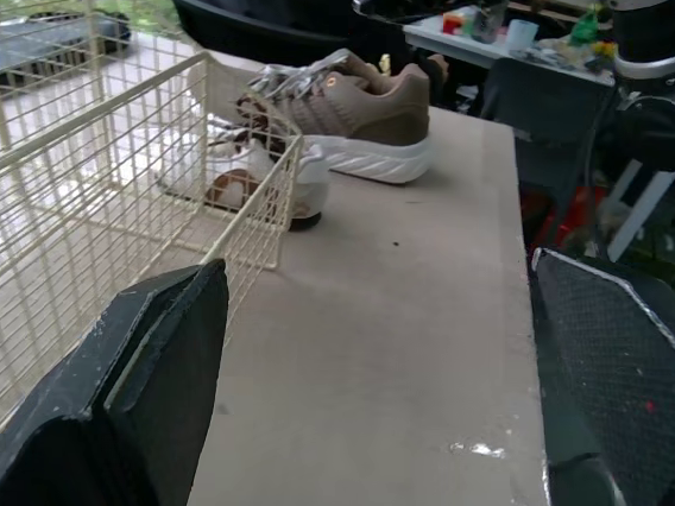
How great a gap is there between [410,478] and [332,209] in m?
0.242

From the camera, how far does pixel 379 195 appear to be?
1.484 feet

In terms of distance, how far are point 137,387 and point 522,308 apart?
1.105ft

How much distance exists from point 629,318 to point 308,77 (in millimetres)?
423

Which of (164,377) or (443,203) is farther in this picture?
(443,203)

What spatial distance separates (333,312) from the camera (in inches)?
12.47

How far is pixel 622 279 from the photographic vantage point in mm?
75

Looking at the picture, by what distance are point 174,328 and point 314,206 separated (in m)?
0.314

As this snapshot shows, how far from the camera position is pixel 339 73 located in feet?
1.454

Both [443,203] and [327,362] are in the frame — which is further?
[443,203]

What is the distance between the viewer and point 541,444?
0.853 feet

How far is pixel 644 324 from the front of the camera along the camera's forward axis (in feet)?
0.225

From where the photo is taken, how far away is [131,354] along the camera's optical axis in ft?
0.212

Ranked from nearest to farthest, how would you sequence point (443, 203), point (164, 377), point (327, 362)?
1. point (164, 377)
2. point (327, 362)
3. point (443, 203)

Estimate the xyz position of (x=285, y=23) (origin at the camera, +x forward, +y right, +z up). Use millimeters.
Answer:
(824, -92, 414)

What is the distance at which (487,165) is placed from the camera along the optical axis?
0.542 meters

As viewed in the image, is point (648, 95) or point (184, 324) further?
point (648, 95)

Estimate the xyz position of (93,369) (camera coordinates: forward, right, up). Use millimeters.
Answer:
(61, -32, -15)

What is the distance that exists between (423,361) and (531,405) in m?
0.068

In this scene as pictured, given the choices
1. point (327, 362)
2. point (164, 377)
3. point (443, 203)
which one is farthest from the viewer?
point (443, 203)

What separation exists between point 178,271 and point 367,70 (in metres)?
0.411

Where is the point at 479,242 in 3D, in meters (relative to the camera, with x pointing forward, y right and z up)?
(0.413, 0.126, 0.009)

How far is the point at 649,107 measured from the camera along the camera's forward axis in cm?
31.1
